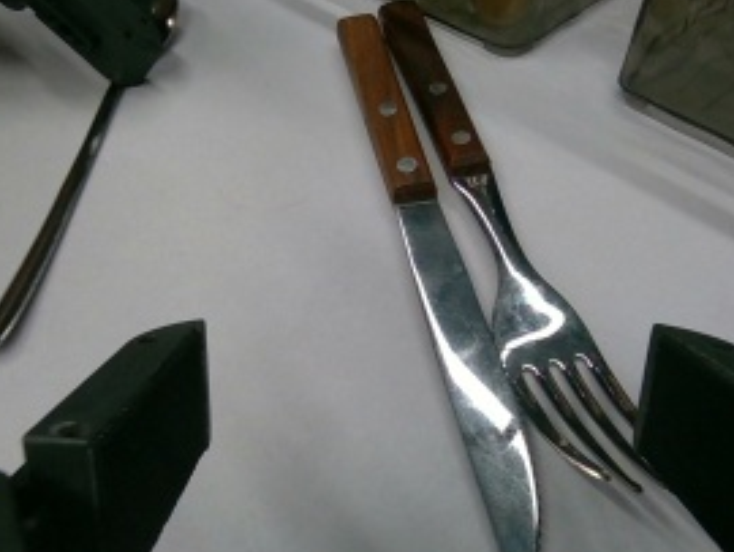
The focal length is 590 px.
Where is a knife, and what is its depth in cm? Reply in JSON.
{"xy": [485, 409], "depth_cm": 13.2}
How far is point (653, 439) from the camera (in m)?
0.09
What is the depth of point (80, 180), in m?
0.19
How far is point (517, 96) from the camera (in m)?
0.20
